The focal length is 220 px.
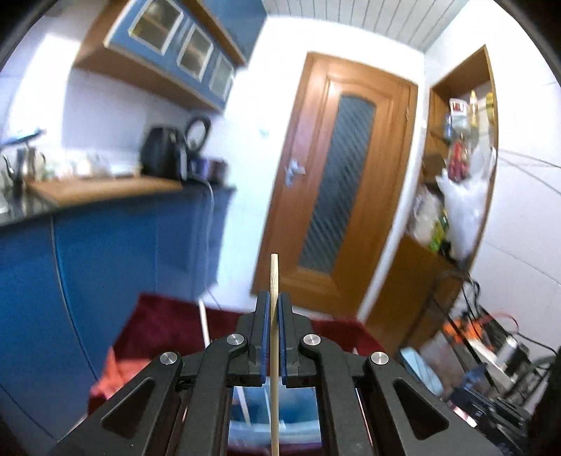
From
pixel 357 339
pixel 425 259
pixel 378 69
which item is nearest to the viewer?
pixel 357 339

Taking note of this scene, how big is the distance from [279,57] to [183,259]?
1554 millimetres

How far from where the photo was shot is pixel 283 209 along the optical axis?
144.8cm

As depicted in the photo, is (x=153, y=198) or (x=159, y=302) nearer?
(x=159, y=302)

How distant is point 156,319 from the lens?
38.0 cm

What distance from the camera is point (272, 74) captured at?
123.6 cm

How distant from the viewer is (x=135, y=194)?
592 millimetres

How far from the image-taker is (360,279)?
1483mm

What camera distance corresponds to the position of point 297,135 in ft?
4.294

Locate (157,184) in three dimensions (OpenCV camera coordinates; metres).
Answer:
(-0.473, -0.223, 0.758)

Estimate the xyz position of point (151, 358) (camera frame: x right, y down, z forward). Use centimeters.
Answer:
(-21.3, 20.3, 28.6)

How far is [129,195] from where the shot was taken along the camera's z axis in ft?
1.869

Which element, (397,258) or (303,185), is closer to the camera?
(397,258)

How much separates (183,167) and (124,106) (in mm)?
536

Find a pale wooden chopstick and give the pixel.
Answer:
(274,277)

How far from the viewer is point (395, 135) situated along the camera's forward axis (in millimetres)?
1200

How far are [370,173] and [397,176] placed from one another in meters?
0.203

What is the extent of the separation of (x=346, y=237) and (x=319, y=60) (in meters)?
1.313
